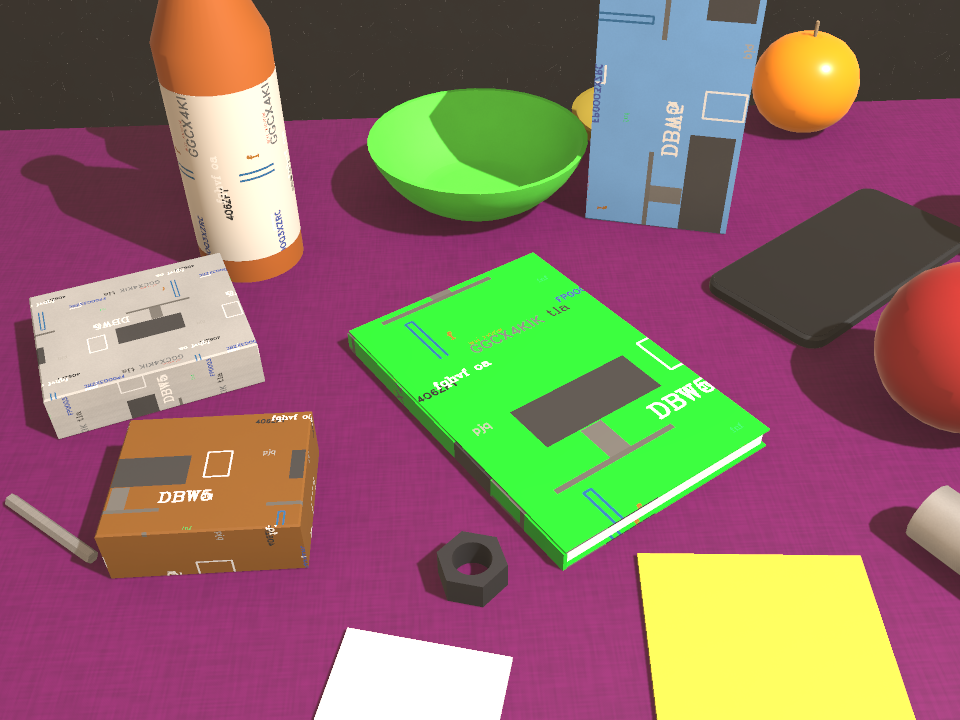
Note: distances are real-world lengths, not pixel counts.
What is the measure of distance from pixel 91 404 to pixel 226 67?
177 mm

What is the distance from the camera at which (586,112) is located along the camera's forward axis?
27.12 inches

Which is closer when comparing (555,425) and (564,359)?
(555,425)

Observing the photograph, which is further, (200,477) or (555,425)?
(555,425)

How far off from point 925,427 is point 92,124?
2.452 feet

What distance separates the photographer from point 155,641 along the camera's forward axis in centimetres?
38.4

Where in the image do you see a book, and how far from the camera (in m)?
(556, 404), 0.467 m

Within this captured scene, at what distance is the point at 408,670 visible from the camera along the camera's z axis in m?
0.370

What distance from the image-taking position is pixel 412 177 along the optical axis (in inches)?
24.97

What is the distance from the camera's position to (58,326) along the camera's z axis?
49.5 centimetres

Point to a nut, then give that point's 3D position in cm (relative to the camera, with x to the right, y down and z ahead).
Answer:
[472, 553], at (-0.3, 8.0, 40.7)

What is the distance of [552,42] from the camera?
861mm

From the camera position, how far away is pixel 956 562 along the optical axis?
39.2 centimetres

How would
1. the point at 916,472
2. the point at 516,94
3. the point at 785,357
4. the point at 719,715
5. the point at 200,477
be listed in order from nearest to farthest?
1. the point at 719,715
2. the point at 200,477
3. the point at 916,472
4. the point at 785,357
5. the point at 516,94

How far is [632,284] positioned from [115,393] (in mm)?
282

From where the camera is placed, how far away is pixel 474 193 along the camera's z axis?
0.557 meters

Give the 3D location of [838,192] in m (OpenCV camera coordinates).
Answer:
(0.231, -0.108, 0.631)

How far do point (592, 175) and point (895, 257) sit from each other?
0.180m

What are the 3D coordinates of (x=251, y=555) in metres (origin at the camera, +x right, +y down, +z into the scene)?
(-0.094, 0.080, 0.402)
